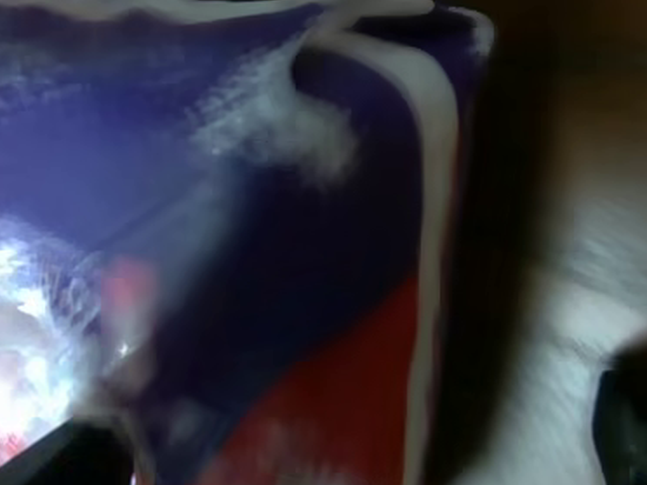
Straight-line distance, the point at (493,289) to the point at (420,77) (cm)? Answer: 5.0 cm
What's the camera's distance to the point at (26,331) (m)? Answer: 0.085 m
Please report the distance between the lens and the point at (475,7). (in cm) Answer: 8.3 cm
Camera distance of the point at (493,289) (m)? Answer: 0.101 m
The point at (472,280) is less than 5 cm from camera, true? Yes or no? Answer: no
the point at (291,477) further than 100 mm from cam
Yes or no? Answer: no
